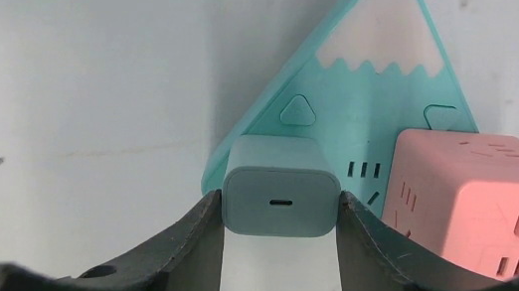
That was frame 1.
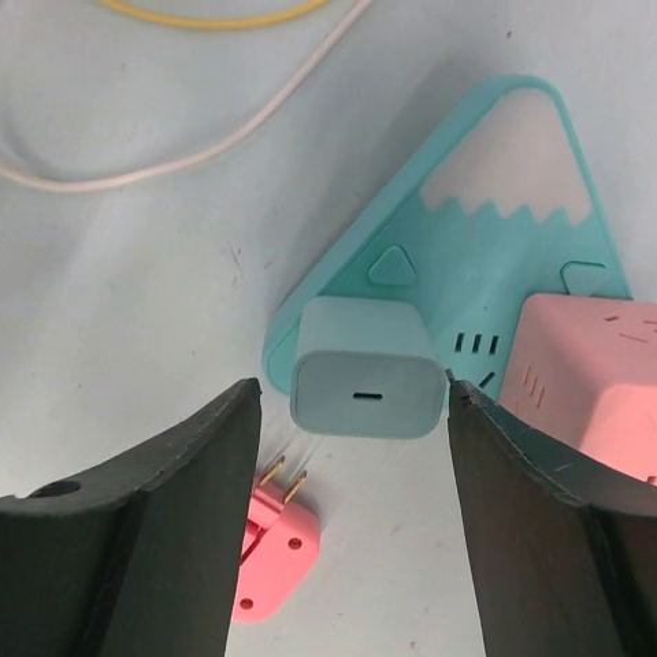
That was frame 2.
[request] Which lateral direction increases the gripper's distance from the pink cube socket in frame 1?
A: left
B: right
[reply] A
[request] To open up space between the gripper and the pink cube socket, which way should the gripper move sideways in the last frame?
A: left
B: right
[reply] A
